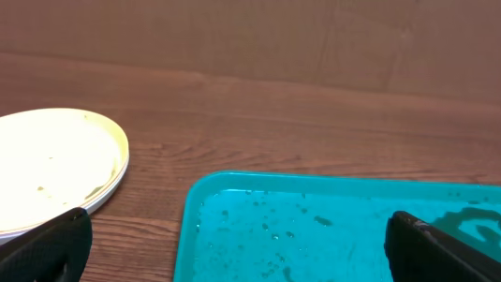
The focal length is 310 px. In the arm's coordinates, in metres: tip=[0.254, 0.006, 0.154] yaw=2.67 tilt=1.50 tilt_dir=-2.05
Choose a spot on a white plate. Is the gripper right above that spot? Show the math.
White plate: at (35, 164)
Spot straight below the gripper: below the picture
Error right in the picture ≈ -0.205 m
Error up in the picture ≈ 0.192 m
Picture right, in the arm's axes = (cos(yaw), sin(yaw)) = (cos(2.67), sin(2.67)) = (-0.891, 0.454)
Picture up, in the arm's axes = (-sin(yaw), cos(yaw)) = (-0.454, -0.891)
Move = error right × picture right + error up × picture up = -0.205 × (-0.891, 0.454) + 0.192 × (-0.454, -0.891) = (0.095, -0.264) m
New position = tip + move = (0.254, 0.006) + (0.095, -0.264) = (0.349, -0.258) m
Distance to move = √(0.095² + (-0.264)²) = 0.281 m
Lined up (within 0.02 m)? 0.281 ≥ 0.02, so no
